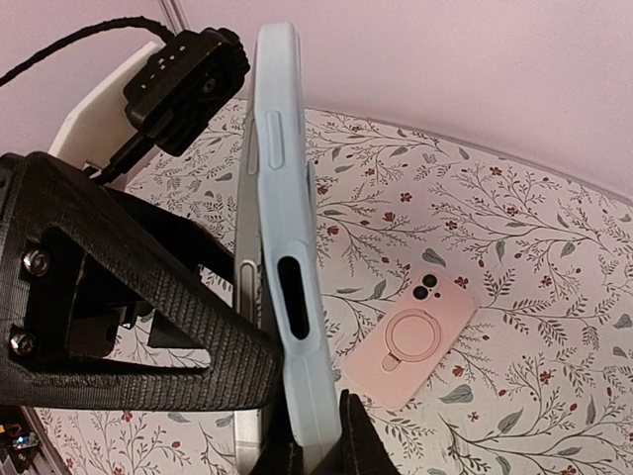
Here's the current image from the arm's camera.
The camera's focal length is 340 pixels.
For the log: distance between the surface at 64,266 and the surface at 422,301 in mm? Use a full sentence. Answer: distance from the surface at 64,266 to the surface at 422,301 is roughly 327 mm
How far away from the viewer does the surface at 424,82 sit in mm? Use a full sentence. Answer: In this image, the depth of the surface at 424,82 is roughly 459 mm.
Which of the surface at 422,301 or the surface at 461,142 is the shorter distance from the camera? Use a full sentence. Answer: Looking at the surface at 422,301 and the surface at 461,142, what sits nearer the lens is the surface at 422,301.
Which is closest to the camera between the surface at 108,453 and the surface at 64,266? Use a full sentence. Answer: Of the two, the surface at 108,453 and the surface at 64,266, the one nearest the camera is the surface at 64,266.
From this vantage point, how far off is the surface at 198,111 in mm? Use a full sentence. Answer: The range from the camera to the surface at 198,111 is 129 mm.
Tell me if the surface at 398,443 is beyond 670 mm from the camera. Answer: No.
